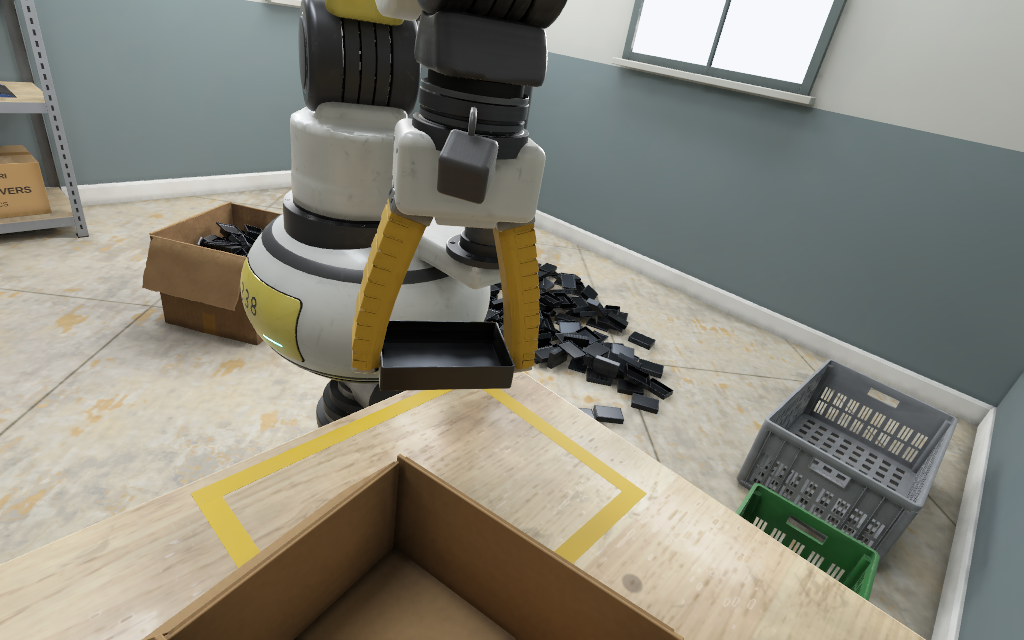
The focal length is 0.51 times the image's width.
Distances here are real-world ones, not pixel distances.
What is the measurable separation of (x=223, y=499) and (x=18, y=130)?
2.971m

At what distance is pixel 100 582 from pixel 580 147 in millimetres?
3079

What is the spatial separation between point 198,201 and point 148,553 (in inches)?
121.90

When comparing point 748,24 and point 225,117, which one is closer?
point 748,24

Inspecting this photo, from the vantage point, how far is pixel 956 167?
201.5 centimetres

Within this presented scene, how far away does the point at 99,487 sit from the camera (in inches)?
50.85

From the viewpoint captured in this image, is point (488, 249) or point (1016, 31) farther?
point (1016, 31)

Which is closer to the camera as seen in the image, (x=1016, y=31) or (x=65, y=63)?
(x=1016, y=31)

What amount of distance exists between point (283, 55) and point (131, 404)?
2.308 metres

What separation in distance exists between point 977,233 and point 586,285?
5.142 ft

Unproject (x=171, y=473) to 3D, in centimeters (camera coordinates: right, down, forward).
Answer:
(-86.0, 38.8, 135.9)

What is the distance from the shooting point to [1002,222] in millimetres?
1968

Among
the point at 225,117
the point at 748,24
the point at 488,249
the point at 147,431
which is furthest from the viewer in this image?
the point at 225,117

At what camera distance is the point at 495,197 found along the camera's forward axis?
32.1cm

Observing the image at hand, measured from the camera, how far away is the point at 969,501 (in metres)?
1.655

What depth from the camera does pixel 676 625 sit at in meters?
0.368

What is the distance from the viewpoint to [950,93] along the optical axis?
1973mm

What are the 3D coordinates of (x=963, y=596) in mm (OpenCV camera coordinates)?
(1077, 660, 1284)

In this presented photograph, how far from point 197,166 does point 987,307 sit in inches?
148.05

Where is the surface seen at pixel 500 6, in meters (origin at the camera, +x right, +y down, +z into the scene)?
(-0.006, -0.159, 0.273)

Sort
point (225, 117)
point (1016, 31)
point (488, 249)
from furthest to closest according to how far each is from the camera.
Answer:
point (225, 117) > point (1016, 31) > point (488, 249)

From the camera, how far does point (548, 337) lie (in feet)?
6.971

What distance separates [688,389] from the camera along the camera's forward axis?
6.796 ft
